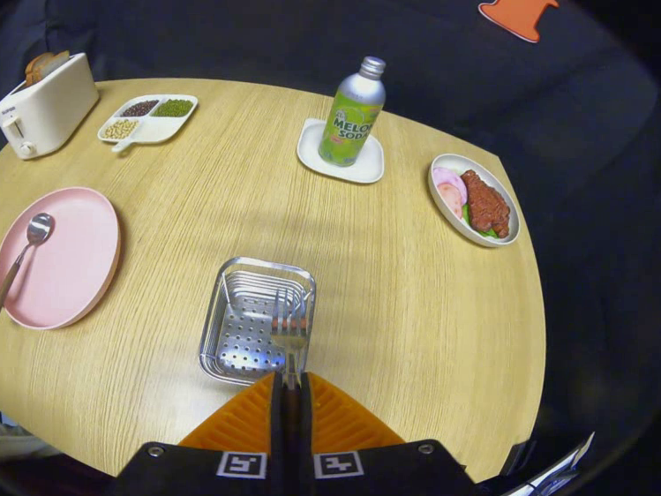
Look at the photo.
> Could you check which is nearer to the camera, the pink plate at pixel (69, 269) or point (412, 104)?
The pink plate at pixel (69, 269).
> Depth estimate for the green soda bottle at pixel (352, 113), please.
32.3 cm.
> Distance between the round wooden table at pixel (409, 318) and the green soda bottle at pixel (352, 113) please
29.3 cm.
